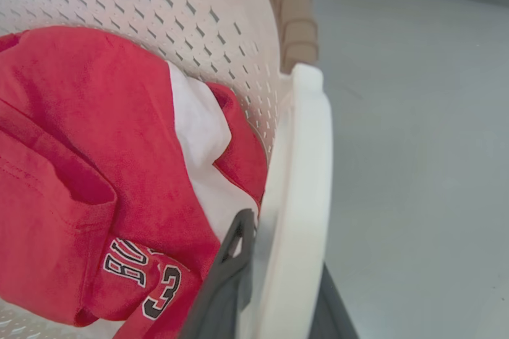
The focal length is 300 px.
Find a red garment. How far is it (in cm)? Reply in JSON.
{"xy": [62, 215], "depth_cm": 14.8}
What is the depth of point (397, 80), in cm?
22.8
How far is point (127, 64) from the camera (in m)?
0.161
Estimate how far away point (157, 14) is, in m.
0.148
